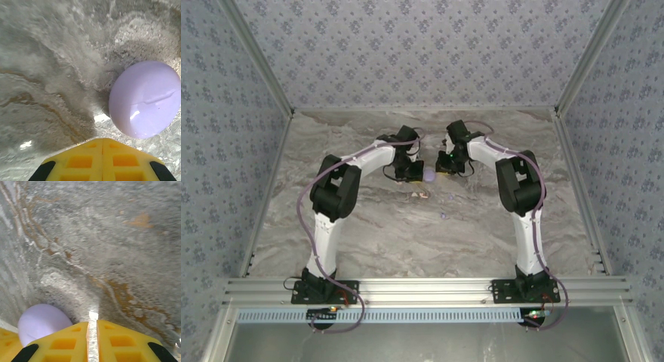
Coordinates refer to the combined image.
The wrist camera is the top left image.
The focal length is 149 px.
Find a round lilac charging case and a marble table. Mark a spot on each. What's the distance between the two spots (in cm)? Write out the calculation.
Round lilac charging case: pixel (145, 99), depth ≈ 7.8 cm
Marble table: pixel (34, 75), depth ≈ 7.3 cm
Offset in the image plane ≈ 5.8 cm
Depth offset = 7.8 − 7.3 = 0.5 cm
Total distance = √(offset in the image plane² + depth offset²) = √(5.8² + 0.5²) = 5.8 cm
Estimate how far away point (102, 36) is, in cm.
8.0
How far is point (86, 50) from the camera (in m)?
0.08
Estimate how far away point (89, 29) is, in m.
0.08
